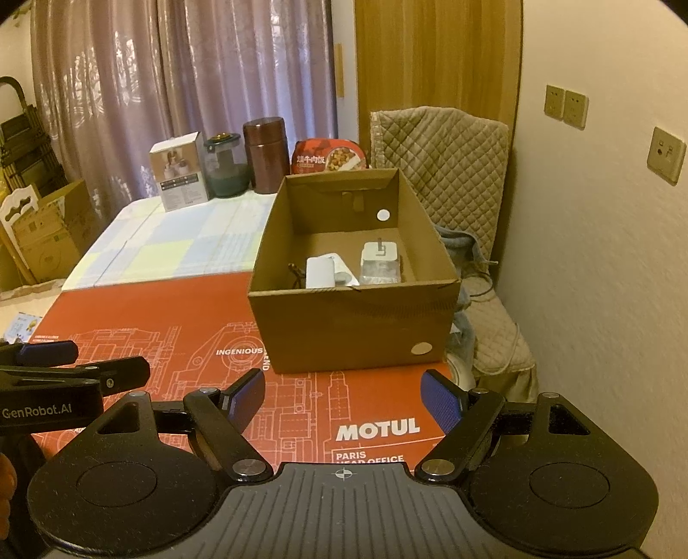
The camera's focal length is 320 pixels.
Input: Camera-wise, the white plug adapter @ (379, 255) or the white carton @ (181, 172), which is closer?
Output: white plug adapter
Input: Estimate the true distance between the white carton @ (181, 172) and the red printed board @ (151, 318). In millimetres, please. Leave out the unit.
Output: 448
Input: distance from camera to the quilted chair @ (473, 207), in millimetres? Leave out the unit.
Output: 893
Input: Depth of the red meal tub @ (329, 157) from the viewer, in millimetres? Leave out the unit.
Output: 750
Input: How far into the scene is the open brown cardboard box @ (344, 327), counting from the camera, in millimetres? Leave out the unit.
Output: 334
Input: How much distance separates the camera from the brown canister @ (265, 155), in millimetres? Leave out the unit.
Output: 739
Input: How far does the surface at (210, 84) lie from the point of view of this shot, in millimetres? Leave out the unit.
Output: 1277
